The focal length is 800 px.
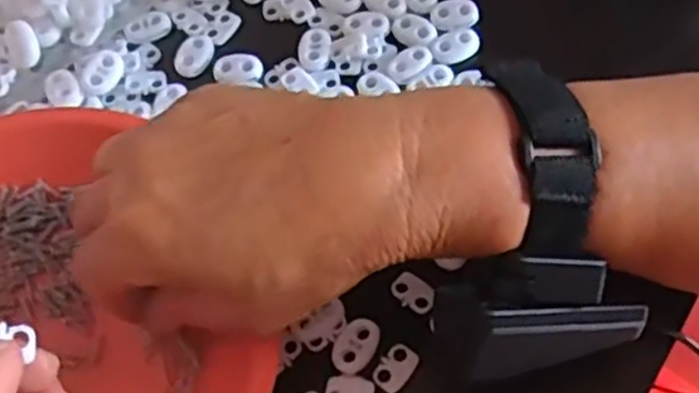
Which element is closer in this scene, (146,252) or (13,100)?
(146,252)

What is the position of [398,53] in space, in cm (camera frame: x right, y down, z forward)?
(2.3, -6.6, 36.8)

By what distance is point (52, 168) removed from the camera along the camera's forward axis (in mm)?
357

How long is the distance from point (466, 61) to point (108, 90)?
0.165 meters

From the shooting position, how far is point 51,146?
0.352m

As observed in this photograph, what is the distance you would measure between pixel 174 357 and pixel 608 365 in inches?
6.76

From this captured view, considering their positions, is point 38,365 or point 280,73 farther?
point 280,73

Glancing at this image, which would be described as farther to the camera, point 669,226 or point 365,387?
point 365,387

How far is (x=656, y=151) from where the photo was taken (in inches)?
9.92

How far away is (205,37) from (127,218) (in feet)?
0.517

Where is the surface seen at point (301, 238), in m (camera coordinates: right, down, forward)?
(-0.014, 0.013, 0.246)

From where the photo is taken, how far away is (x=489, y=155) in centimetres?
24.6

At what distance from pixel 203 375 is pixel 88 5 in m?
0.180

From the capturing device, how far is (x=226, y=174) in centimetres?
25.1

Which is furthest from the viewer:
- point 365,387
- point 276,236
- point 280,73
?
point 280,73

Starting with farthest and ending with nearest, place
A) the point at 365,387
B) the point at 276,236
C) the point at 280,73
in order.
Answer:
the point at 280,73
the point at 365,387
the point at 276,236

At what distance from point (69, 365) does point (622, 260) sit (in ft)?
0.705

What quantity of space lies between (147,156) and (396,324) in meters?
0.118

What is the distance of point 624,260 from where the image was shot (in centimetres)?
26.3

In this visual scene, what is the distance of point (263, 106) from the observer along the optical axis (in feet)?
0.898

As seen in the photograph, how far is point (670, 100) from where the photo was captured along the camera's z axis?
0.861ft

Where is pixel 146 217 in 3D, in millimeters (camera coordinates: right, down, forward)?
(-62, 6, 251)

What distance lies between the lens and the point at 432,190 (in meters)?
0.244
